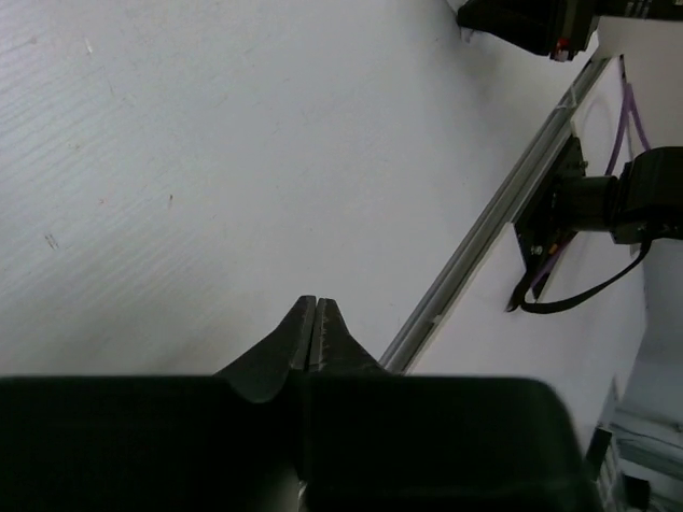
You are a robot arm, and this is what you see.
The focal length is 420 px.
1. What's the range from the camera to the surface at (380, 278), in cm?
31.2
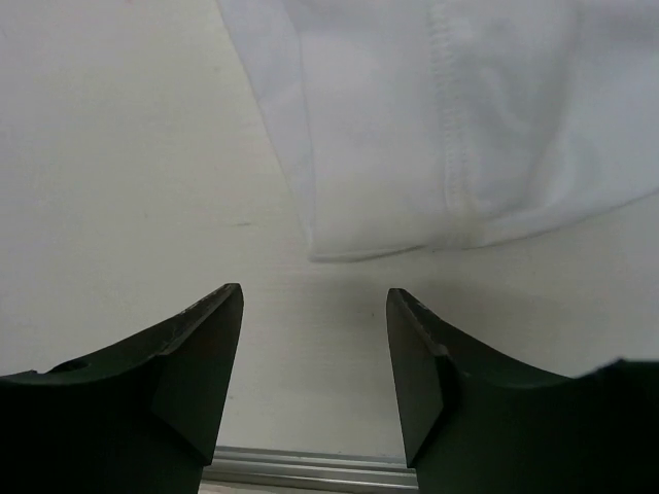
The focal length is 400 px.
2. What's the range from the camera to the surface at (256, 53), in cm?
19.6
